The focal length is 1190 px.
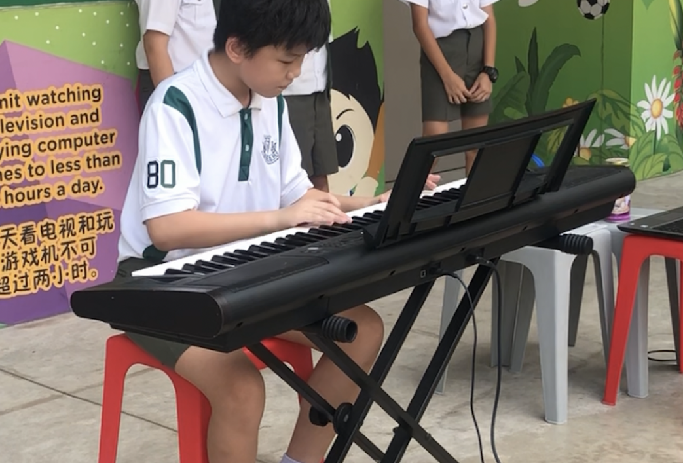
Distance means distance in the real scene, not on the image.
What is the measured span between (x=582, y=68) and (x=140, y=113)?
2787 millimetres

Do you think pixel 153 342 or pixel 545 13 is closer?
pixel 153 342

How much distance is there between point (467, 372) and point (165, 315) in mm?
2053

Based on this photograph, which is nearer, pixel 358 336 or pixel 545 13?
pixel 358 336

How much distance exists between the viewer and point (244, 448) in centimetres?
238

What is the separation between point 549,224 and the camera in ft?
8.47

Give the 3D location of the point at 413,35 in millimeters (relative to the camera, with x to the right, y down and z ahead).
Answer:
(414, -1130, 6818)

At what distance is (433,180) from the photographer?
2501mm

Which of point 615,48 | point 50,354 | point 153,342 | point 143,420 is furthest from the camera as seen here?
point 615,48

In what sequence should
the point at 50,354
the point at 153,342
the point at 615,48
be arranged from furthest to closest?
1. the point at 615,48
2. the point at 50,354
3. the point at 153,342

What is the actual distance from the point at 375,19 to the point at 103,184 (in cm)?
175

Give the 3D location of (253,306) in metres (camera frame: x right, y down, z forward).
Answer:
(-0.14, 0.12, 1.88)

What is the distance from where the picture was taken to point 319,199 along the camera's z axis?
2.37m

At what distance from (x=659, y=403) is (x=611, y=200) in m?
1.04

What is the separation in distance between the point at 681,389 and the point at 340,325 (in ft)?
6.40

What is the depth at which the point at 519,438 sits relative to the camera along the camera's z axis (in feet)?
10.8

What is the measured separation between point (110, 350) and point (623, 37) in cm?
444

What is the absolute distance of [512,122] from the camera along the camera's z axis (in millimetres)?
2182

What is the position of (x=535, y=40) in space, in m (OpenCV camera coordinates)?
(1.08, -1.06, 6.60)

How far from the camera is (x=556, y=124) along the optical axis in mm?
2311

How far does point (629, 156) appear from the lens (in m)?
6.53

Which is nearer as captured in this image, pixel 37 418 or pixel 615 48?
pixel 37 418

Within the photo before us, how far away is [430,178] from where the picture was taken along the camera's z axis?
2.48 meters
